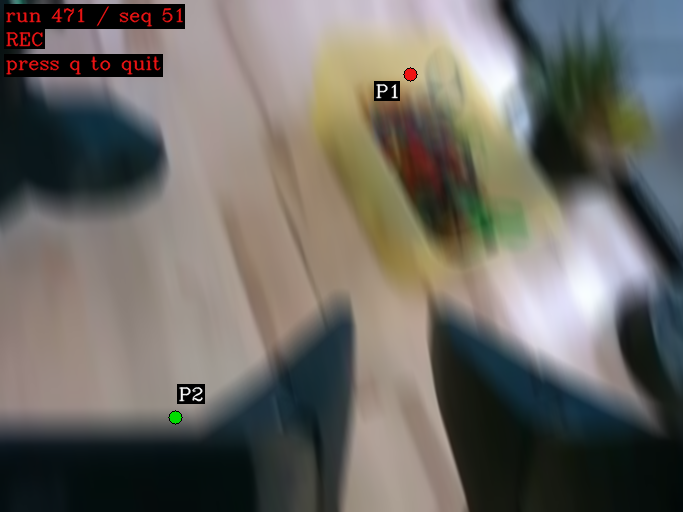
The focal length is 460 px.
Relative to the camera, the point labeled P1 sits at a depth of 39.9 centimeters.
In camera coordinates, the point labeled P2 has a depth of 24.9 centimeters.
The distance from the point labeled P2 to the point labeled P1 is 32.2 centimeters.
